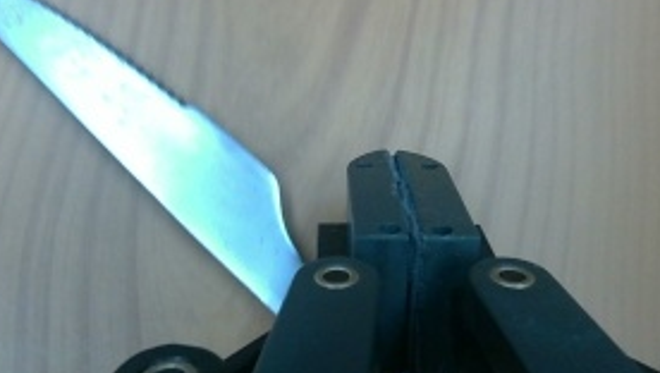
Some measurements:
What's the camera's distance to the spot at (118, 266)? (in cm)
11.6
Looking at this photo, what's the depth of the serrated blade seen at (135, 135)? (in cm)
12.3
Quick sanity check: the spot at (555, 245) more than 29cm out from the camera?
no
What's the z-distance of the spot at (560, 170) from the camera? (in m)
0.127
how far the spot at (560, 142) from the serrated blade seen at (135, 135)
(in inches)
4.1
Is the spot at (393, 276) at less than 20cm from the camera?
yes
